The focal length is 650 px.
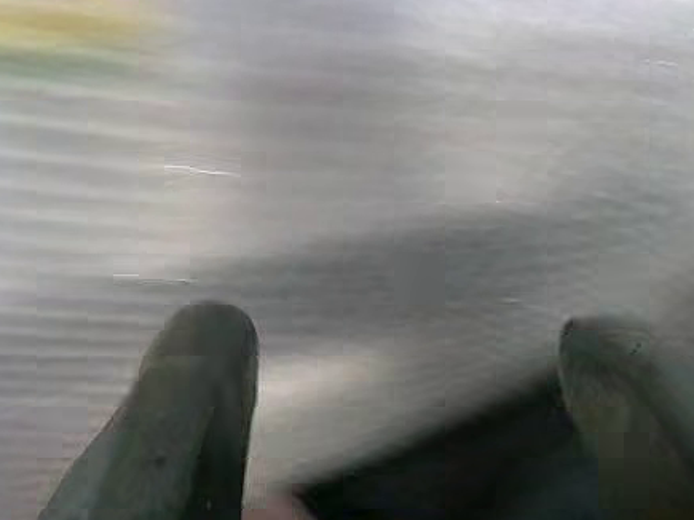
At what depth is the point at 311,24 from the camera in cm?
12.8

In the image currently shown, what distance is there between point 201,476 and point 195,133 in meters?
0.091

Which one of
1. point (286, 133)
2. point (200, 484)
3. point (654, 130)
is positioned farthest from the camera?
point (654, 130)

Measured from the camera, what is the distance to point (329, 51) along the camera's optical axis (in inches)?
5.22

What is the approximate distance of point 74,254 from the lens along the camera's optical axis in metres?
0.151

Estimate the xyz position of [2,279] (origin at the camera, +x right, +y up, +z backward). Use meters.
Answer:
(-0.079, -0.005, -0.150)

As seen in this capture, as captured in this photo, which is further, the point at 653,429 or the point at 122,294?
the point at 122,294

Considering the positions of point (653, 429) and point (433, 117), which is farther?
point (433, 117)

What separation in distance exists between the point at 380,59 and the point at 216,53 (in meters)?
0.034

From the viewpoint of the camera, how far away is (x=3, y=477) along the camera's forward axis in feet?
0.663

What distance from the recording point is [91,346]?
171 millimetres

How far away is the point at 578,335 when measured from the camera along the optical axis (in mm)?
97

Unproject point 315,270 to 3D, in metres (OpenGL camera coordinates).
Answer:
(-0.008, -0.003, -0.178)

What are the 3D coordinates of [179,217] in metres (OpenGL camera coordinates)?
(-0.039, 0.010, -0.152)

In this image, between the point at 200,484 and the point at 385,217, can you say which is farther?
the point at 385,217

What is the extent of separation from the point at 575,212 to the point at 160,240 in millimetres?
122

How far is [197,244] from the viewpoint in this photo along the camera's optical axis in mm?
158

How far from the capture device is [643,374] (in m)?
0.075

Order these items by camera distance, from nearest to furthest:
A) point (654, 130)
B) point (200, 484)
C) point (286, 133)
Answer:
point (200, 484), point (286, 133), point (654, 130)

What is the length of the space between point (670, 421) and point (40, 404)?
0.549ft

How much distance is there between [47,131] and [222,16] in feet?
0.136

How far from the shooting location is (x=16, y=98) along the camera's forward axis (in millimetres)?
122

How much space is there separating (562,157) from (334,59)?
0.076 meters
